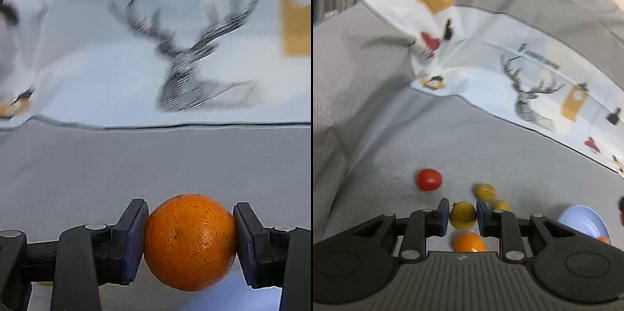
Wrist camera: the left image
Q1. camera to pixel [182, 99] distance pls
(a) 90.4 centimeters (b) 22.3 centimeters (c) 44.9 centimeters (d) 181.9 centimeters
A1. c

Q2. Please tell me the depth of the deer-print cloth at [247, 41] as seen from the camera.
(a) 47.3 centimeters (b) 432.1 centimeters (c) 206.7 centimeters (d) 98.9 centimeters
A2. a

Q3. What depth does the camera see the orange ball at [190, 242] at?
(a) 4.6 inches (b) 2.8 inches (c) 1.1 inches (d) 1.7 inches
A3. a

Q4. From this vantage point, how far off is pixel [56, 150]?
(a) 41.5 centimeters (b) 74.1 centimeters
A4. a

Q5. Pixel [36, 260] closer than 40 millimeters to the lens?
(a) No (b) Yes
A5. a

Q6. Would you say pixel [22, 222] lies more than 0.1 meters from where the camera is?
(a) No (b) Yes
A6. b

